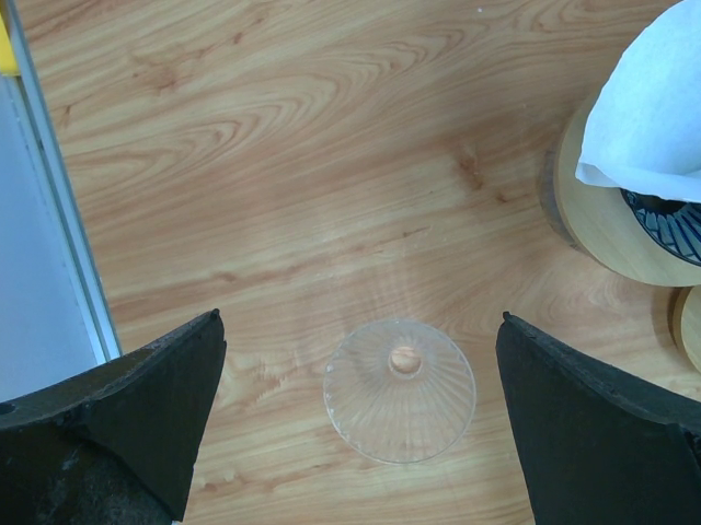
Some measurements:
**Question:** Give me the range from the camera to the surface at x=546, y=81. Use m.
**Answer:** Maybe 0.343 meters.

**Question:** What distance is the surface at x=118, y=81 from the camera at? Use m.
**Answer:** Roughly 0.397 meters from the viewpoint.

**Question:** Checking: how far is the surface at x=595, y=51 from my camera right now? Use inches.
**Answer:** About 13.2 inches from the camera.

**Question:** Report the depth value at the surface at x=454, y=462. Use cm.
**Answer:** Roughly 37.4 centimeters from the viewpoint.

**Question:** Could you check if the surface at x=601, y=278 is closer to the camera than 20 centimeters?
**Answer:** No

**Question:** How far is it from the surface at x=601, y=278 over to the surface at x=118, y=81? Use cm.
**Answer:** About 41.6 centimeters, straight-line.

